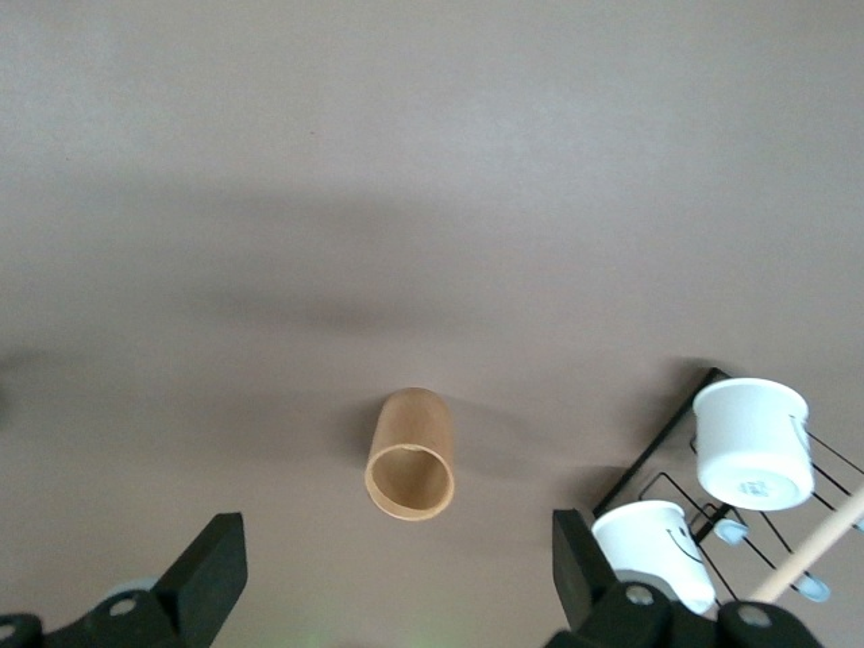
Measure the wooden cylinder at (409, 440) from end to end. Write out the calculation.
Actual size ~ 14.0 cm
Opposite edges: (409, 388), (409, 520)
Size in the image = 520 - 388 = 132 px
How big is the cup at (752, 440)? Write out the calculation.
Actual size ~ 11.9 cm
Opposite edges: (748, 378), (758, 510)
Size in the image = sqrt((758 - 748)**2 + (510 - 378)**2) = 132 px
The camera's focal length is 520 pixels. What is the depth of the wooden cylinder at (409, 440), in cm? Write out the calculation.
Depth = focal length * actual size / size in the image = 520 * 14.0 / 132 = 55.2 cm
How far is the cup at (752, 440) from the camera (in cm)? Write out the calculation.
Depth = focal length * actual size / size in the image = 520 * 11.9 / 132 = 46.9 cm
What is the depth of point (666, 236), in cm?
53.2
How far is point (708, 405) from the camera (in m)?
0.496
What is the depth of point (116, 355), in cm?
57.4
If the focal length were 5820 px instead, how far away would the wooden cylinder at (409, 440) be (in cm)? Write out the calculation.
Depth = focal length * actual size / size in the image = 5820 * 14.0 / 132 = 617.3 cm
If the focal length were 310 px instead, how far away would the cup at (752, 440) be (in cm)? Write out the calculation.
Depth = focal length * actual size / size in the image = 310 * 11.9 / 132 = 27.9 cm
